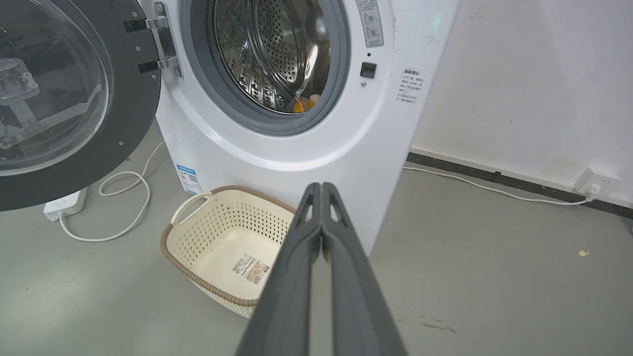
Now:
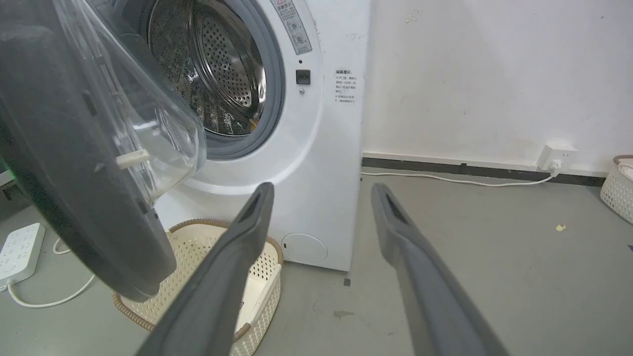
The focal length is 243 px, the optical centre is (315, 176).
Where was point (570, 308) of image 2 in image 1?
[575, 331]
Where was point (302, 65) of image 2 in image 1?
[370, 58]
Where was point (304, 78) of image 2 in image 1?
[368, 71]
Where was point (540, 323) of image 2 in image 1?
[543, 339]
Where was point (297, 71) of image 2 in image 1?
[364, 63]
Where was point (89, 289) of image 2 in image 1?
[130, 232]
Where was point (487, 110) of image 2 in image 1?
[536, 122]
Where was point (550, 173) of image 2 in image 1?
[585, 197]
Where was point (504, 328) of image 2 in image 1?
[507, 336]
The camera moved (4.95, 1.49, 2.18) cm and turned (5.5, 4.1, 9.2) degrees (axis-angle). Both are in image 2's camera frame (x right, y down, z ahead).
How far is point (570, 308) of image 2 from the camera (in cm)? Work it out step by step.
In image 1: (575, 331)
Lens distortion: too large to triangulate
Depth ≈ 51.9 cm
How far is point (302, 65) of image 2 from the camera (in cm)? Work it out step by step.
In image 1: (370, 58)
Lens distortion: small
With the camera's turn undone = (370, 58) rotated by (-5.5, -4.1, -9.2) degrees = (334, 81)
Parallax in x = 334 − 302 = 32 px
Pixels from centre = 334 − 315 = 19 px
Depth = (focal length × move right − pixels from centre × move ahead) ÷ parallax = (243 × 4.95 − 19 × 2.18) ÷ 32 = (1202.85 − 41.42) ÷ 32 = 1161.43 ÷ 32 = 36.3 cm
